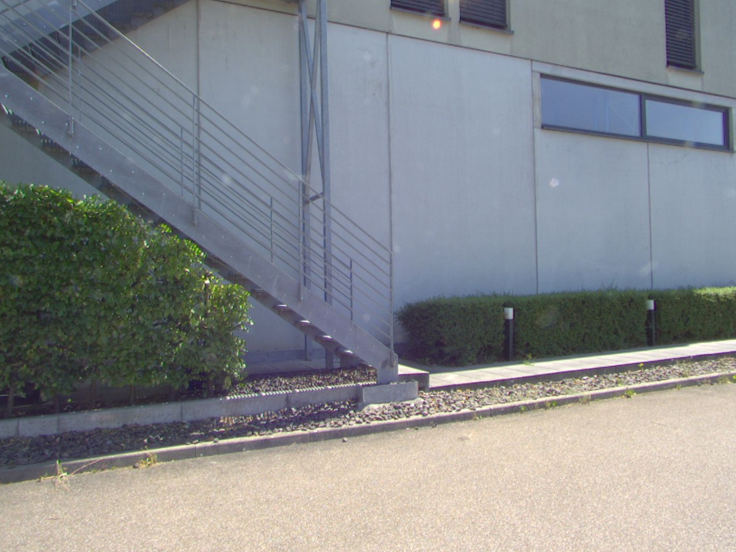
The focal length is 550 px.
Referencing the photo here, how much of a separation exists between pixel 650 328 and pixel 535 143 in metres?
3.53

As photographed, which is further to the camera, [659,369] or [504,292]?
[504,292]

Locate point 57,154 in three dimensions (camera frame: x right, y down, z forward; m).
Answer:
(-3.13, -1.17, 5.40)

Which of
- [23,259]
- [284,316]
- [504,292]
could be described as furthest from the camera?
[504,292]

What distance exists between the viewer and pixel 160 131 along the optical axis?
19.4 ft

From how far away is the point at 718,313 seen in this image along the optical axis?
9834mm

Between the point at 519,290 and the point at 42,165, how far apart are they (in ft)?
24.1

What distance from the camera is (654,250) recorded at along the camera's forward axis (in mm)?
10966

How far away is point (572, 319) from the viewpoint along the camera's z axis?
8.38 metres

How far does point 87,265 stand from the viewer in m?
4.54

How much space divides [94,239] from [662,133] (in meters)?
13.5

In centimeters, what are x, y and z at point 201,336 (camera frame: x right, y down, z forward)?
(-156, 54, 508)

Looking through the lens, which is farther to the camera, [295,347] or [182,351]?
[295,347]

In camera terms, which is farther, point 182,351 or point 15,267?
point 182,351

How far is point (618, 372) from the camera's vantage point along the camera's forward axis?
24.1 feet

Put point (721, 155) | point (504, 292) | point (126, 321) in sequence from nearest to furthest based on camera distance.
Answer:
1. point (126, 321)
2. point (504, 292)
3. point (721, 155)

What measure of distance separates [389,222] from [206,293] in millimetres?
3792

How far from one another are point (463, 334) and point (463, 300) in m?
0.45

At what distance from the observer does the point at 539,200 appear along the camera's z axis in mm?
9707

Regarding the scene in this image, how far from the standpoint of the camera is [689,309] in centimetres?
949

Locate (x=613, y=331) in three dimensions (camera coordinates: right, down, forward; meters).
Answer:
(3.83, 0.83, 8.74)

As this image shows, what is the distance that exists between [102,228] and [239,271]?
180 centimetres

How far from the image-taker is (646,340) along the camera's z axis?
9071 mm
